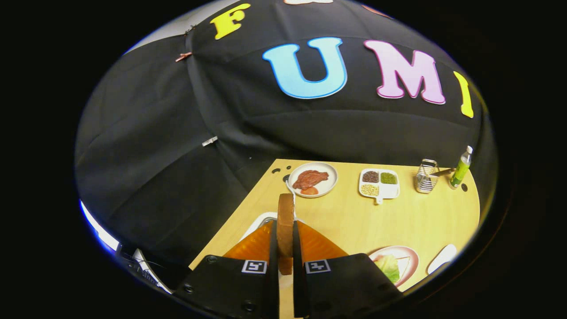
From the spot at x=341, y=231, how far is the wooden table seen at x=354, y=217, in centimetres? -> 7.4
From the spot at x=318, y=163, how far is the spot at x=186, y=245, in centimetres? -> 93.7
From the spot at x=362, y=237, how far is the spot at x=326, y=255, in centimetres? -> 36.7
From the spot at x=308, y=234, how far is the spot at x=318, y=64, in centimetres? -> 63.0
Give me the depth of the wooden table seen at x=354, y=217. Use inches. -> 16.3
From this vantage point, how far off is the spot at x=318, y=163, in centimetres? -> 67.7
